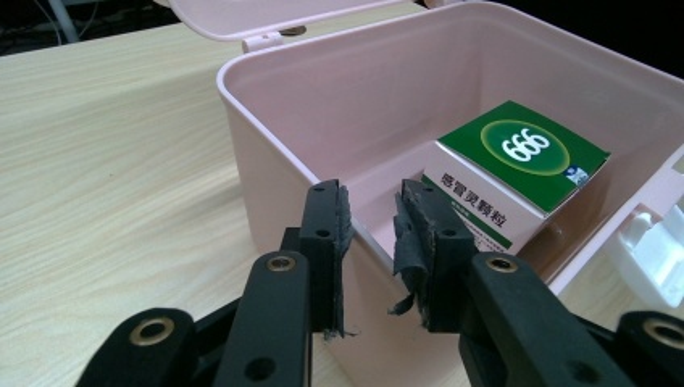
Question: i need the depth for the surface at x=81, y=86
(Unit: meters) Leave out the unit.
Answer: 0.35

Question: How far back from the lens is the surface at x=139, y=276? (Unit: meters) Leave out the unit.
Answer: 0.22

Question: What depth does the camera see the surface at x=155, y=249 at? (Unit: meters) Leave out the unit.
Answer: 0.24

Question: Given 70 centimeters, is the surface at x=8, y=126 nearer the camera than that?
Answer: yes

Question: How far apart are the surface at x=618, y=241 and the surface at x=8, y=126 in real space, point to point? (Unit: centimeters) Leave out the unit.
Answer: 44

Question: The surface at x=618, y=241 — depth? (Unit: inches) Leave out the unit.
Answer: 5

